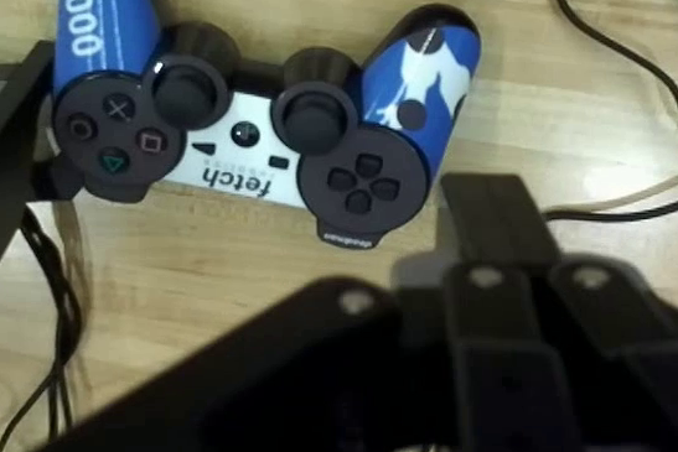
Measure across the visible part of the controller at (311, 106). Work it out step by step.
Physical size ≈ 14.0 cm
Opposite edges: (55, 60), (450, 131)
Size in pixels = √((450 − 55)² + (131 − 60)²) = 401 px
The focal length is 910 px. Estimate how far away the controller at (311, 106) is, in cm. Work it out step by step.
Distance from the camera = focal length × physical size ÷ size in pixels = 910 × 14.0 ÷ 401 = 31.8 cm
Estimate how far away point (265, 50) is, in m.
0.353
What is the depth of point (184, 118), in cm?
30.6
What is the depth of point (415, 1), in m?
0.343
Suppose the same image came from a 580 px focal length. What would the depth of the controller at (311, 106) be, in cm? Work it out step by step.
Distance from the camera = focal length × physical size ÷ size in pixels = 580 × 14.0 ÷ 401 = 20.2 cm
